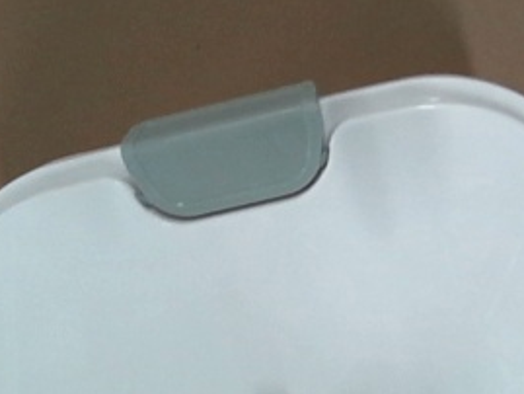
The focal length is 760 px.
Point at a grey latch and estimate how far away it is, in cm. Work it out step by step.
Position in the image: (254, 149)
Opposite edges: (133, 178), (323, 133)
Size in the image = √((323 − 133)² + (178 − 133)²) = 195 px
Actual size ≈ 6.2 cm
Depth = focal length × actual size / size in the image = 760 × 6.2 / 195 = 24.2 cm
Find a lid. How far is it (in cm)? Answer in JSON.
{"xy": [304, 369], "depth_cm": 25.3}
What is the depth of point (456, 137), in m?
0.24
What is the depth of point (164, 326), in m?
0.25
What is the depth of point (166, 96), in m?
0.40
